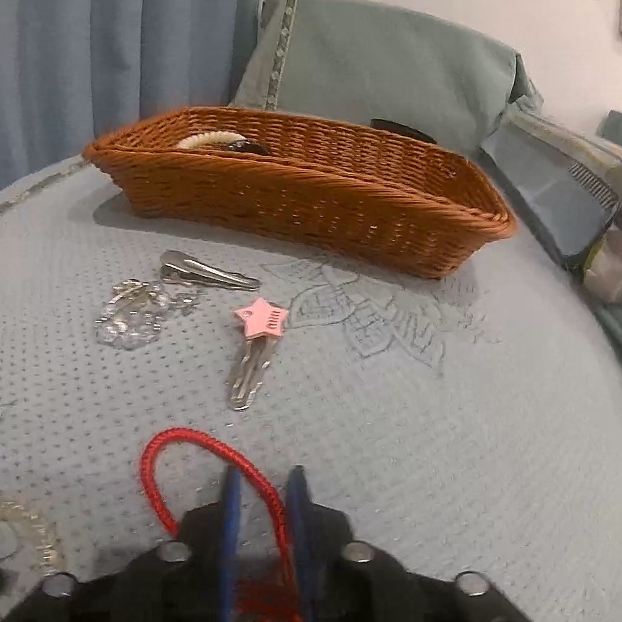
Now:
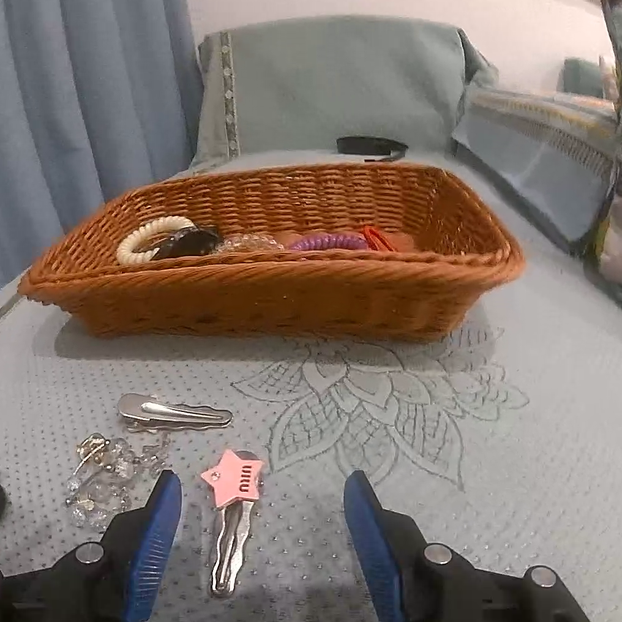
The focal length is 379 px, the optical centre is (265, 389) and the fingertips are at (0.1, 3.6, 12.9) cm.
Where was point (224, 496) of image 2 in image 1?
[253, 329]
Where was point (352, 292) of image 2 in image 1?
[377, 214]
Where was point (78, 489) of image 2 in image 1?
[112, 313]
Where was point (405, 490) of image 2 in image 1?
[395, 364]
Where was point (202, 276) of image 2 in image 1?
[262, 169]
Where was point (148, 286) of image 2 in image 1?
[210, 169]
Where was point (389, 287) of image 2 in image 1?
[408, 216]
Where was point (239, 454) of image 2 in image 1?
[269, 303]
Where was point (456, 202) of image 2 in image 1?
[471, 183]
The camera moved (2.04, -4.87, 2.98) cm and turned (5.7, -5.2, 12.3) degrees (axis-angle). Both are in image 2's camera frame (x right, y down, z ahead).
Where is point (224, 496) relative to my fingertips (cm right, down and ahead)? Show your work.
In image 1: (253, 329)
Lens distortion: small
With the camera's turn undone = (253, 329) rotated by (-5.7, 5.2, -12.3) degrees = (279, 367)
Shift in y = 367 - 496 = -129 px
Pixels from centre = 367 - 389 = -22 px
Depth = (focal length * move down - pixels from centre * move ahead) / shift = (379 * (-4.87) - (-22) * 2.98) / (-129) = (-1845.73 - (-65.56)) / (-129) = -1780.17 / (-129) = 13.8 cm
Right of the camera = (x - centre x) * depth / focal length = (224 - 265) * 13.8 / 379 = -1.5 cm
Down from the camera = (y - centre y) * depth / focal length = (496 - 389) * 13.8 / 379 = 3.9 cm
Offset = (right, down, depth) - fingertips = (-1.5, 3.9, 13.8) - (0.1, 3.6, 12.9) = (-1.6, 0.3, 0.9) cm
Between the fingers? maybe
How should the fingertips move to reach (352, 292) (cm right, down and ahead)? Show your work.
In image 1: (377, 214)
Lens distortion: too large to triangulate
Estimated depth ~ 16.4 cm
Right of the camera ~ 3.9 cm
Down from the camera ~ -4.4 cm
Offset = (right, down, depth) - fingertips = (3.9, -4.4, 16.4) - (0.1, 3.6, 12.9) = (3.8, -8.0, 3.5) cm
Between the fingers? no
